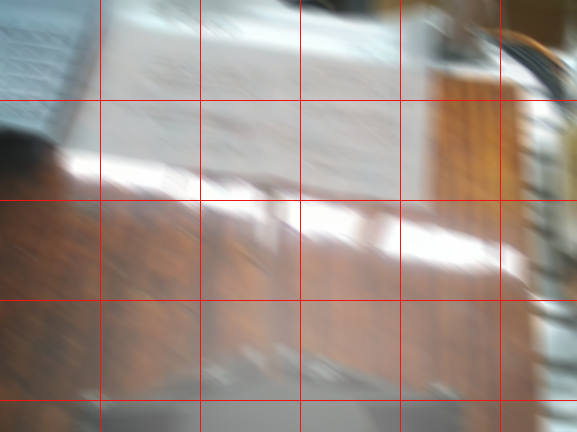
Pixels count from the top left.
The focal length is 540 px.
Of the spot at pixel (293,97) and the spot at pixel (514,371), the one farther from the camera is the spot at pixel (293,97).
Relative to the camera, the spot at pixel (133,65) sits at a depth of 54 cm.
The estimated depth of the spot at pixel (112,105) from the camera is 52 cm.
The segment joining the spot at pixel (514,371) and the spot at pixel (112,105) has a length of 42 cm.
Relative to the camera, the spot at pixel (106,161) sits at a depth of 49 cm.
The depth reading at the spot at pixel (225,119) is 52 cm.
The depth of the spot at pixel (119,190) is 48 cm.
